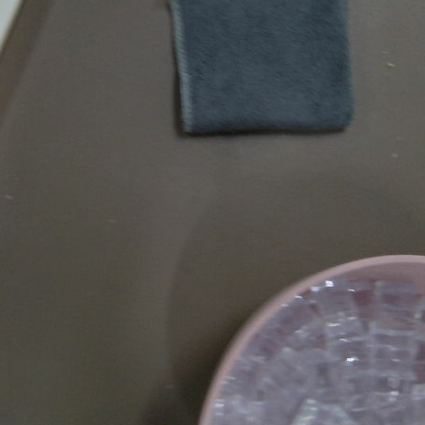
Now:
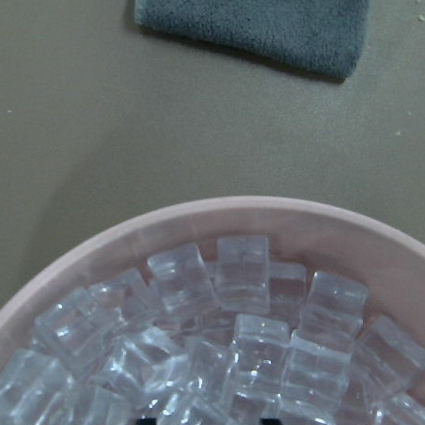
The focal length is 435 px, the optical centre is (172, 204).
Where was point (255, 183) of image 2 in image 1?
[303, 223]
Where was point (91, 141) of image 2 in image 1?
[178, 225]
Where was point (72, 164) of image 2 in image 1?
[170, 246]
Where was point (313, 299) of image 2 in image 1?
[373, 302]
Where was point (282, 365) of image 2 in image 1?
[366, 352]
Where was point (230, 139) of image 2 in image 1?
[276, 195]
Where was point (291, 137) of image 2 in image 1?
[320, 181]
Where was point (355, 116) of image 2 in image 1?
[361, 152]
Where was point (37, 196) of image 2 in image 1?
[152, 276]
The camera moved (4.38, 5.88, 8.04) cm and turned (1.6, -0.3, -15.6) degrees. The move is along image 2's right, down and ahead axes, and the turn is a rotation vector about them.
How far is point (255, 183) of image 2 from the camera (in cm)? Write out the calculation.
Same point in image 1: (303, 223)
Lens distortion: small
Without the rotation = (303, 223) rotated by (-1.6, 0.3, 15.6) degrees = (294, 270)
Shift in y = 270 − 183 = 87 px
Pixels from centre = 270 − 204 = 66 px
Depth = (focal length × move down − pixels from centre × move ahead) ÷ shift = (435 × 5.88 − 66 × 8.04) ÷ 87 = (2557.8 − 530.64) ÷ 87 = 2027.16 ÷ 87 = 23.3 cm
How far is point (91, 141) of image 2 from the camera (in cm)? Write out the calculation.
Same point in image 1: (178, 225)
Lens distortion: small
Without the rotation = (178, 225) rotated by (-1.6, 0.3, 15.6) degrees = (173, 238)
Shift in y = 238 − 141 = 97 px
Pixels from centre = 238 − 204 = 34 px
Depth = (focal length × move down − pixels from centre × move ahead) ÷ shift = (435 × 5.88 − 34 × 8.04) ÷ 97 = (2557.8 − 273.36) ÷ 97 = 2284.44 ÷ 97 = 23.6 cm
